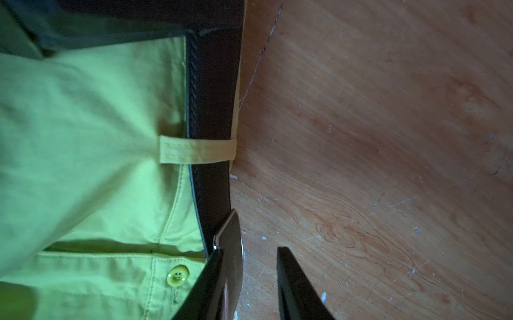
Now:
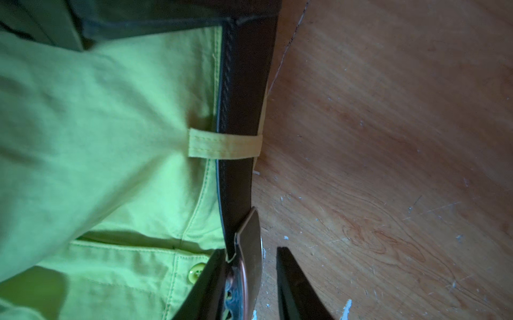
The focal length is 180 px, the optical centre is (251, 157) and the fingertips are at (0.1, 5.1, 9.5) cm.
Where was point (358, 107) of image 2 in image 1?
[327, 113]
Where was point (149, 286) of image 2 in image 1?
[126, 292]
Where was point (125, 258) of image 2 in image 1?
[100, 265]
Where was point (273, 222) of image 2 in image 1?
[251, 224]
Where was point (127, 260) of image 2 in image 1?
[102, 268]
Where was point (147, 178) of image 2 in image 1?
[118, 185]
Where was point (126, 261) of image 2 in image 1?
[101, 268]
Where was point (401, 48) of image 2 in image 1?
[363, 59]
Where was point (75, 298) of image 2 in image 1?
[45, 311]
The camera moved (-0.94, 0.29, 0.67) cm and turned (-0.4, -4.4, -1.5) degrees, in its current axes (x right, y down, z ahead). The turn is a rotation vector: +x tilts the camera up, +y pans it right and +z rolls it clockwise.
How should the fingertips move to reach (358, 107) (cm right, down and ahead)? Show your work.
In image 1: (327, 113)
Lens distortion: small
With the camera's turn undone = (327, 113) rotated by (0.4, 4.4, 1.5) degrees = (345, 112)
Shift in x = 345 − 358 = -13 px
Pixels from centre = 345 − 251 = 94 px
Depth = (focal length × move right − pixels from centre × move ahead) / shift = (180 × (-0.94) − 94 × 0.67) / (-13) = (-169.2 − 62.98) / (-13) = -232.18 / (-13) = 17.9 cm
Right of the camera ≈ 10.7 cm
Down from the camera ≈ -4.5 cm
Offset = (right, down, depth) − fingertips = (10.7, -4.5, 17.9) − (0.1, 5.1, 9.5) = (10.6, -9.6, 8.4) cm
Between the fingers? no
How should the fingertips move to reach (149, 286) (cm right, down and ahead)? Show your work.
In image 1: (126, 292)
Lens distortion: small
With the camera's turn undone = (126, 292) rotated by (0.4, 4.4, 1.5) degrees = (143, 281)
Shift in x = 143 − 149 = -6 px, too small to triangulate
Depth ≈ 13.5 cm
Right of the camera ≈ -7.7 cm
Down from the camera ≈ 9.1 cm
Offset = (right, down, depth) − fingertips = (-7.7, 9.1, 13.5) − (0.1, 5.1, 9.5) = (-7.8, 4.0, 4.0) cm
Between the fingers? no
